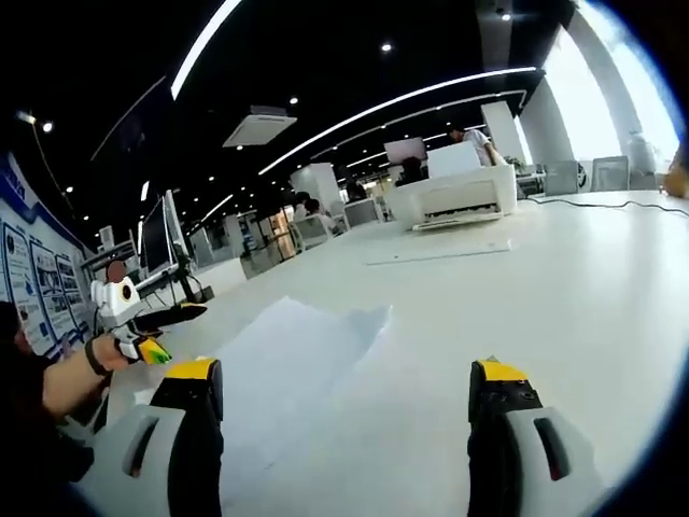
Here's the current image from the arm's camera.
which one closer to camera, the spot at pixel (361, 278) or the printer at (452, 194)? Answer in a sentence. The spot at pixel (361, 278) is in front.
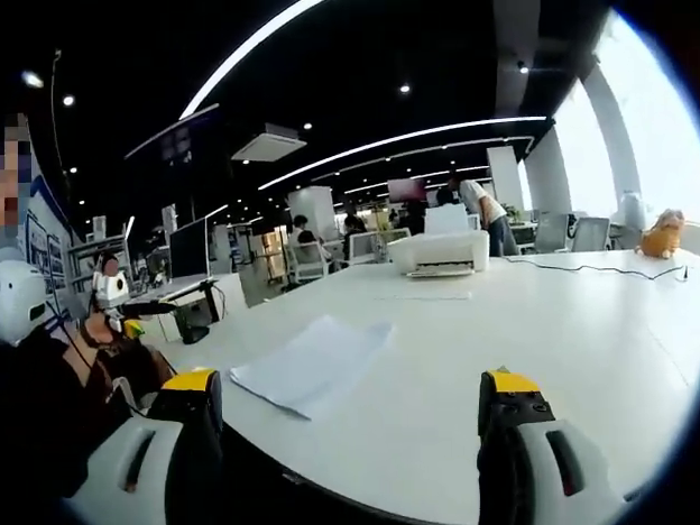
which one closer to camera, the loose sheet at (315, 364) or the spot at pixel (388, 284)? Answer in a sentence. The loose sheet at (315, 364) is in front.
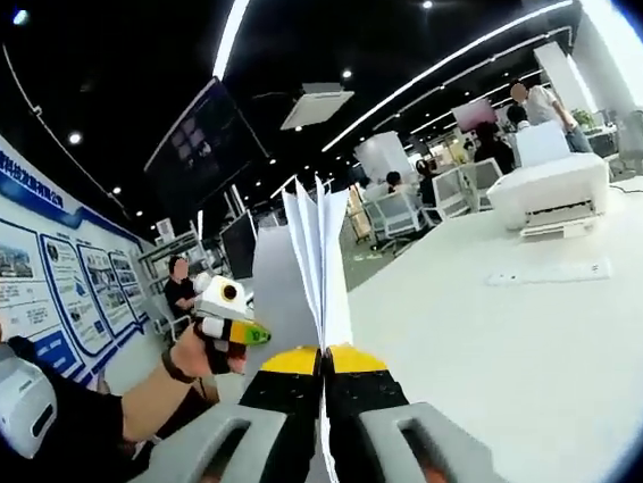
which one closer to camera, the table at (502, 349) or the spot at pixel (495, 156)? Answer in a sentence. The table at (502, 349) is in front.
